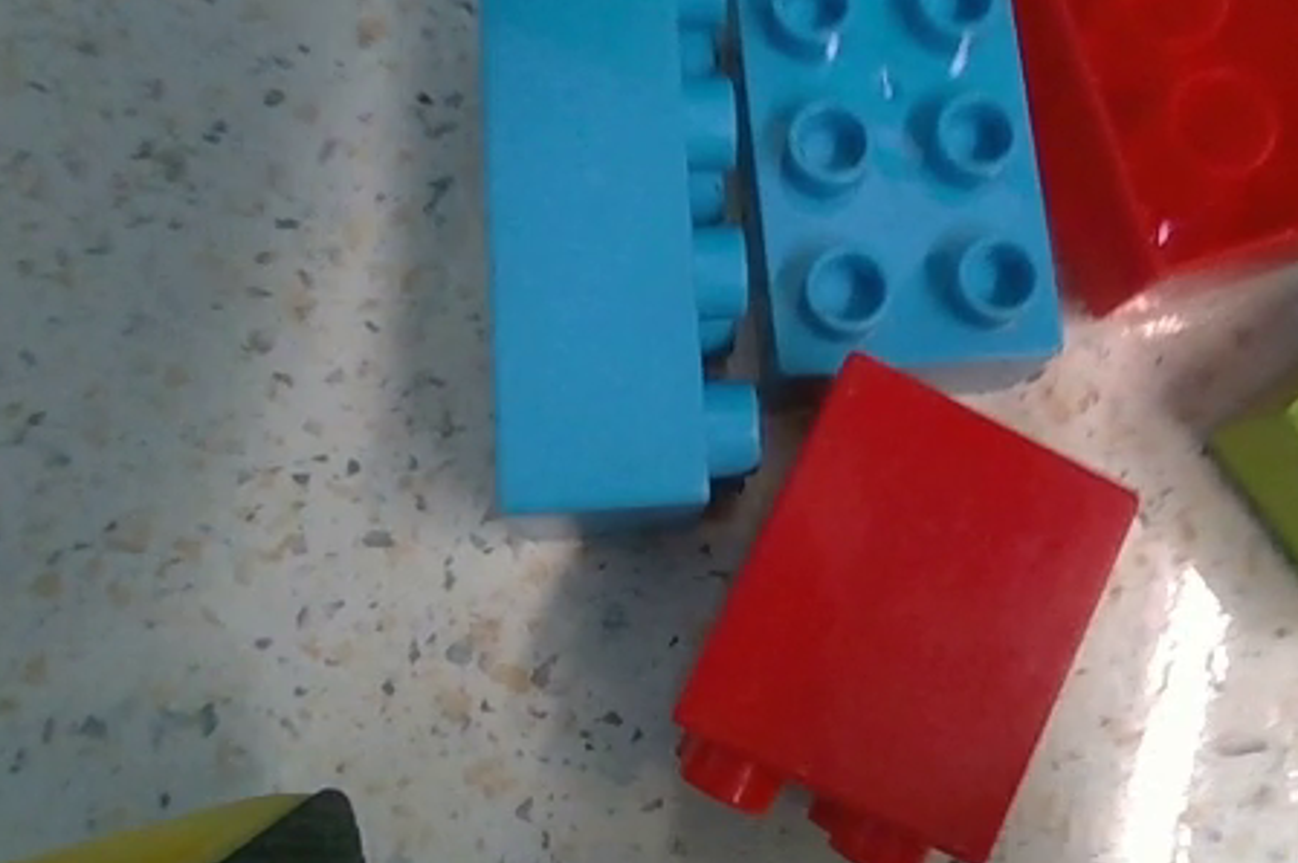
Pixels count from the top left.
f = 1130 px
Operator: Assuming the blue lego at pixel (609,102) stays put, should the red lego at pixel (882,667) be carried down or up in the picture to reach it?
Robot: up
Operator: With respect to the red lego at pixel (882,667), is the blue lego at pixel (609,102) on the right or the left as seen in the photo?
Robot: left
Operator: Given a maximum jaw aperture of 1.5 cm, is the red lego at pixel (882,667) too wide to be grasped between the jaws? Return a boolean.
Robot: true
